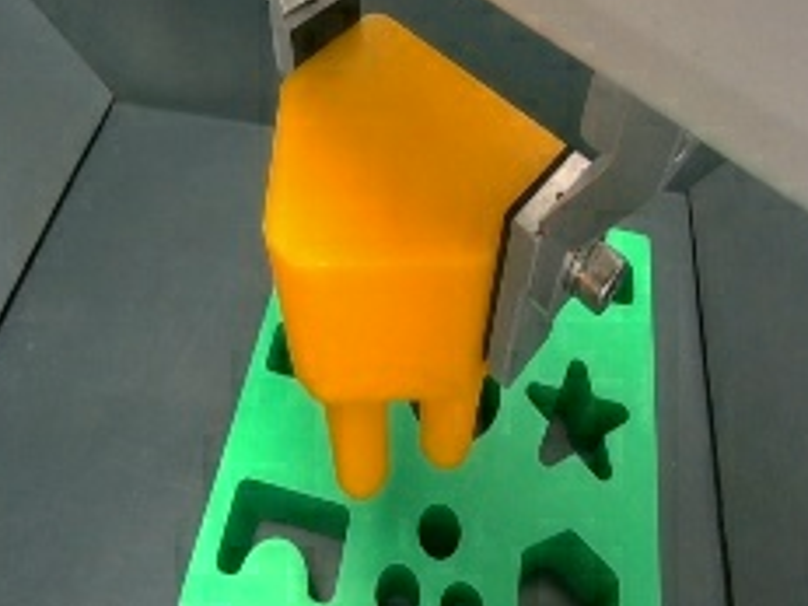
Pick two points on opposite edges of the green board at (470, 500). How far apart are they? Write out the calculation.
Physical size ≈ 23.1 cm
Edges: (212, 507), (656, 496)
Size in the image = sqrt((656 - 212)^2 + (507 - 496)^2) = 444 px
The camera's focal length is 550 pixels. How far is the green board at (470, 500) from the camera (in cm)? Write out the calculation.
Distance = focal length * physical size / size in the image = 550 * 23.1 / 444 = 28.6 cm
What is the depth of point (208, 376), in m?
0.372
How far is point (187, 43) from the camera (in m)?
0.441
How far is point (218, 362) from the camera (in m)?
0.376
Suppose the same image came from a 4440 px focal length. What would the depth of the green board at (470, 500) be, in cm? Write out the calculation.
Distance = focal length * physical size / size in the image = 4440 * 23.1 / 444 = 231.0 cm
